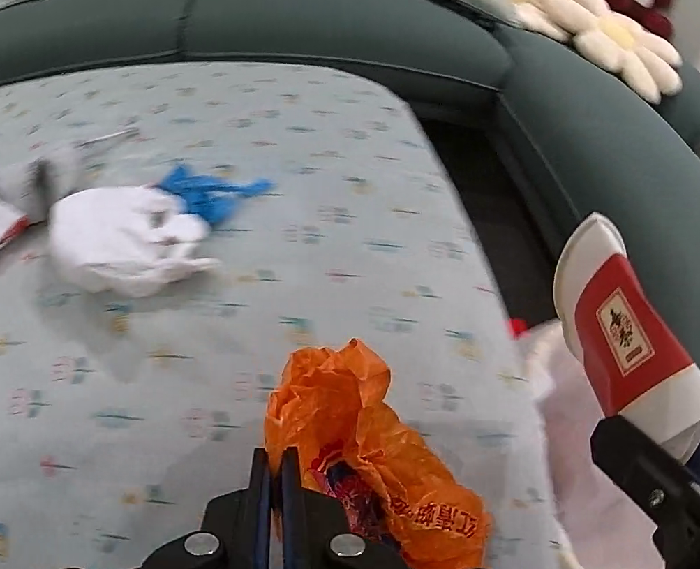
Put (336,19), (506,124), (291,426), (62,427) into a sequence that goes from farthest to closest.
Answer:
(506,124) → (336,19) → (62,427) → (291,426)

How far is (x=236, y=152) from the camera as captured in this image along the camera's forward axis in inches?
12.22

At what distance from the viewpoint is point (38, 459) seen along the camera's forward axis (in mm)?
150

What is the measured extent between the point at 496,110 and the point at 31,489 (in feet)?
3.391

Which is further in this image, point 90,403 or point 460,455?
point 460,455

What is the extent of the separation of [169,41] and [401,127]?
1.905 ft

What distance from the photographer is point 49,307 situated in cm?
19.9

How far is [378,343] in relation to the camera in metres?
0.236

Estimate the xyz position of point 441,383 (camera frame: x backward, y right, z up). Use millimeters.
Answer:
(-229, 51, -53)

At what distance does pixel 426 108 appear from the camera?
0.952m

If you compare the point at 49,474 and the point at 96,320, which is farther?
the point at 96,320

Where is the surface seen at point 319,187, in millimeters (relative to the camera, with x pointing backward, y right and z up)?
(-303, -20, 70)

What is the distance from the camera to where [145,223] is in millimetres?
228

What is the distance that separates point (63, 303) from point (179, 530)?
143 millimetres

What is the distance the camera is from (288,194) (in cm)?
29.2

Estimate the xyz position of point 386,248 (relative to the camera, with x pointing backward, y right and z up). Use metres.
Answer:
(-0.280, 0.024, 0.023)

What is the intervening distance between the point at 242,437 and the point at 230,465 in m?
0.015

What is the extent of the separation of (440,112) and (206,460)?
3.197ft

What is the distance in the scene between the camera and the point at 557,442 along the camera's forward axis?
0.461m

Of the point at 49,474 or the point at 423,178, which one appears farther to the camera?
the point at 423,178

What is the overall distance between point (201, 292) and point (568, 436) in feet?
1.469

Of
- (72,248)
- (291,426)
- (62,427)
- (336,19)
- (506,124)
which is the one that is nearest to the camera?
(291,426)

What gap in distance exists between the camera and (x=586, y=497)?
403mm
